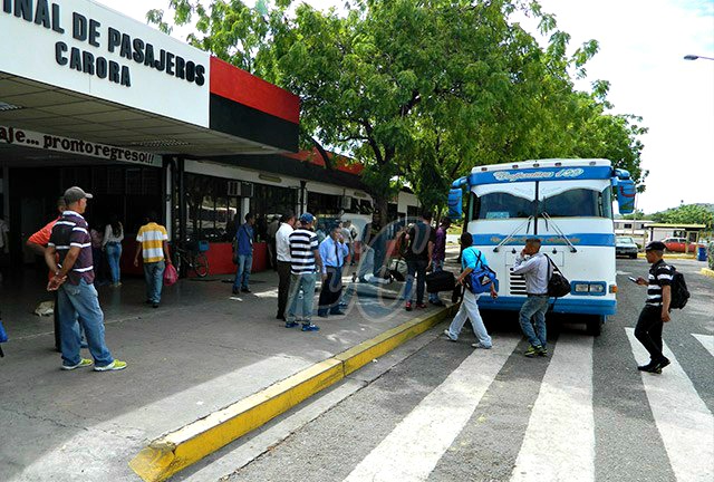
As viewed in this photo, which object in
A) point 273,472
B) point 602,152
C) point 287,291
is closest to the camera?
point 273,472

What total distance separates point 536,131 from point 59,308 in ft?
41.2

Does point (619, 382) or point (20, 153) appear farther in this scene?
point (20, 153)

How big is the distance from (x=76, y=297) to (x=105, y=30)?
3.55 meters

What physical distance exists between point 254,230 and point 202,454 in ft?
41.3

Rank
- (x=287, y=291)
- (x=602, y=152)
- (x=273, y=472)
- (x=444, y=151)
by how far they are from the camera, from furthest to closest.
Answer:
(x=602, y=152), (x=444, y=151), (x=287, y=291), (x=273, y=472)

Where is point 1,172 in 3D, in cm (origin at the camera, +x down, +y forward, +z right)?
(-201, 1424, -1040)

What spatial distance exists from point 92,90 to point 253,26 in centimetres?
690

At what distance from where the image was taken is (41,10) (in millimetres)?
5465

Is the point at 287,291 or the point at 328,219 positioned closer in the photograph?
the point at 287,291

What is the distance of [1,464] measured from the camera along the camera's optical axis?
3.24m

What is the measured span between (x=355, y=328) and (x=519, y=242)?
3.01m

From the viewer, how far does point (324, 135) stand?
42.3 feet

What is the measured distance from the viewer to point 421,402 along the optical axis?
4.99 m

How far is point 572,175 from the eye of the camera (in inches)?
316

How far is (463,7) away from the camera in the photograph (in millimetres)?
11445

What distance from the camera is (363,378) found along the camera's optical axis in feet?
19.1

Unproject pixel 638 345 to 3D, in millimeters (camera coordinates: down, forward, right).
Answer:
(1633, 7617, 4411)

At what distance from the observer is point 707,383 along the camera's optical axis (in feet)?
19.0

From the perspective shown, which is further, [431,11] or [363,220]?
[363,220]

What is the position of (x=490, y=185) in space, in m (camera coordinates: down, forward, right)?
(-0.98, 8.60, 2.36)

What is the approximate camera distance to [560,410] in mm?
4797

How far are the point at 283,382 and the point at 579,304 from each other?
495 cm
